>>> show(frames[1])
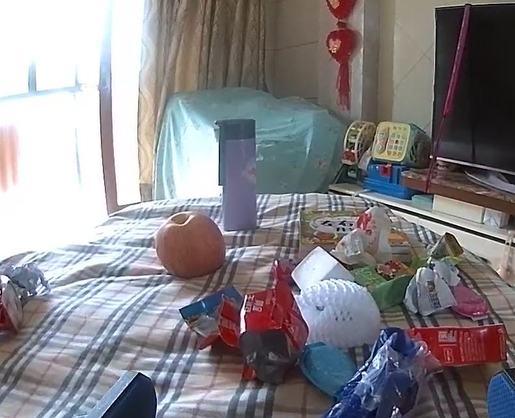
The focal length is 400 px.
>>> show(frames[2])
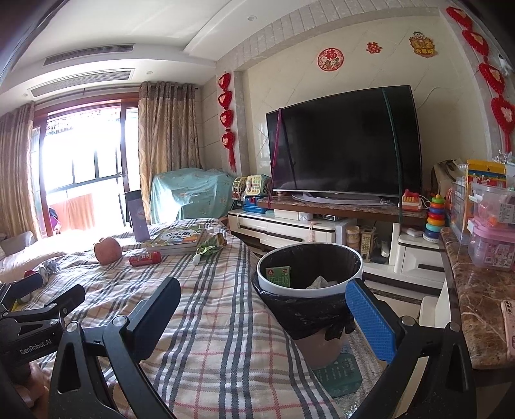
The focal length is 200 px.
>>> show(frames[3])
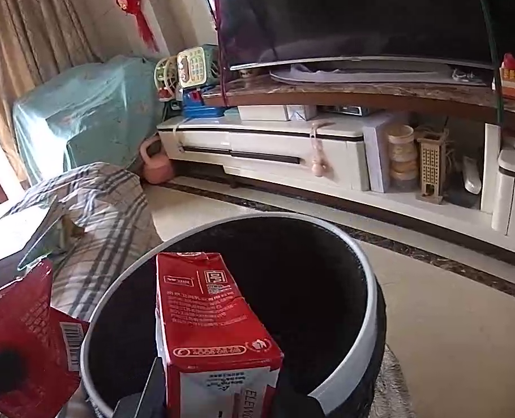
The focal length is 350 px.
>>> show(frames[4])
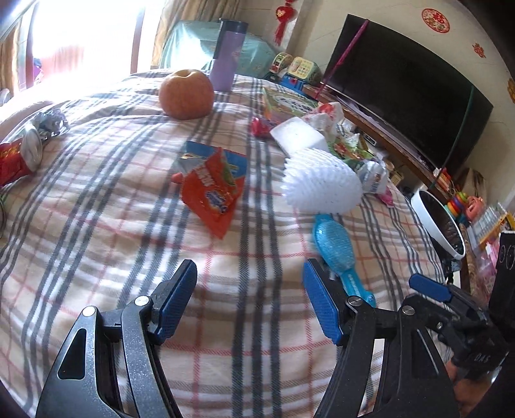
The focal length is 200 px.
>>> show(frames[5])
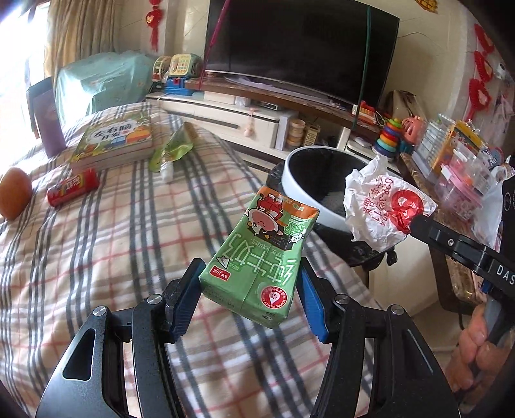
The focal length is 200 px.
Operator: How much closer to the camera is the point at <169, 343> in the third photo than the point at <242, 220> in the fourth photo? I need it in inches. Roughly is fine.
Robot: 4 in
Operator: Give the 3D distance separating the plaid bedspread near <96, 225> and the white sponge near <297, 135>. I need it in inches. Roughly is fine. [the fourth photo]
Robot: around 10 in
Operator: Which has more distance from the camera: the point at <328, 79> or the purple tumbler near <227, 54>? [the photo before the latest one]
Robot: the point at <328, 79>
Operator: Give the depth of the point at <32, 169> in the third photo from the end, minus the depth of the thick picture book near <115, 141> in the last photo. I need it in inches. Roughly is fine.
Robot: 68 in
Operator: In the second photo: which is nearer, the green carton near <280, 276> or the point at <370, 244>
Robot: the green carton near <280, 276>
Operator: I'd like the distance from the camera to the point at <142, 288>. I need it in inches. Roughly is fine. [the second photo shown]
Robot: around 13 in
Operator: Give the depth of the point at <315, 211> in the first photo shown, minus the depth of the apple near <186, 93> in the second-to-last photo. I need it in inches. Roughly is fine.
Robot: 18 in
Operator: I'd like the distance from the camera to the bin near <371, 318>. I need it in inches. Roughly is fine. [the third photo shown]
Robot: around 7 in
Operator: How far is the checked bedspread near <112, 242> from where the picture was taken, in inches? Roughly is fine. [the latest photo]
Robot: around 7 in
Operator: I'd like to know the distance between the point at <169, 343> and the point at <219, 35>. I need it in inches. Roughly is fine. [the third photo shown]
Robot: around 55 in
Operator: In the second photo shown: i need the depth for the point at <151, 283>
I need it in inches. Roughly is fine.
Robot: around 14 in
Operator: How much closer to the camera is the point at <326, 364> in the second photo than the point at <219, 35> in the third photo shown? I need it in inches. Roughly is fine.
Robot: 37 in
